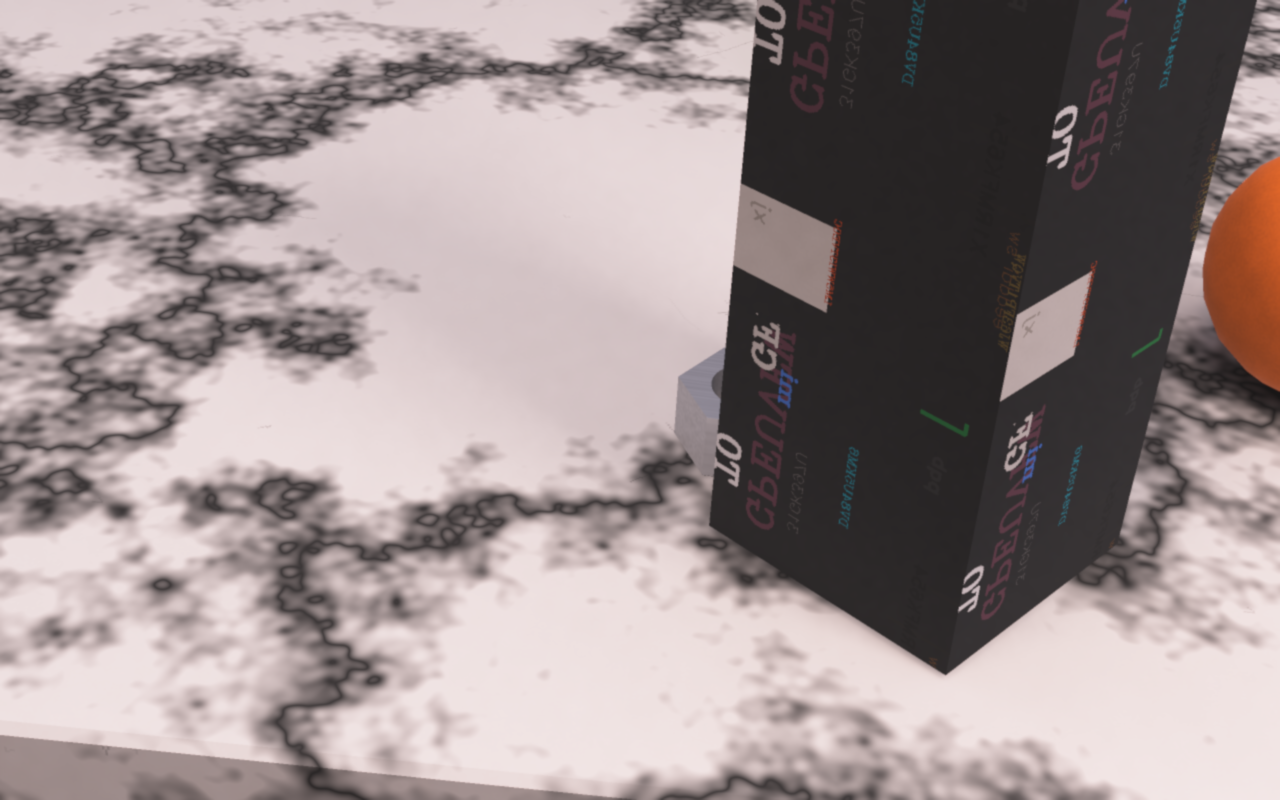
Prompt: is pixel (932, 61) further away than 42 centimeters from cam
Reply YES or NO.
Response: NO

Prompt: closer to camera: pixel (696, 337) or pixel (196, 781)?
Response: pixel (196, 781)

Prompt: Check whether the distance from the camera to pixel (748, 239) is below 90 centimeters. Reply YES or NO.
Response: YES

Prompt: Camera-wise, pixel (719, 359) or pixel (833, 232), which is closer?
Response: pixel (833, 232)

